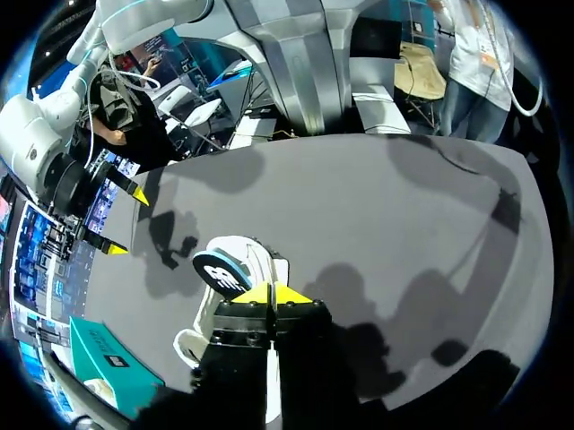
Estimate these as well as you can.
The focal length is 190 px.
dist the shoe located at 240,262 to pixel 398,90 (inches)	67.9
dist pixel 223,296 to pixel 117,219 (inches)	25.9
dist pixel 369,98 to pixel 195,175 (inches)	33.8
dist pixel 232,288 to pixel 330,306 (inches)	5.5
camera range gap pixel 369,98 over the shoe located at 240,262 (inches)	20.9
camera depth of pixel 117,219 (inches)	21.4
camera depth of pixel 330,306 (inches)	9.6
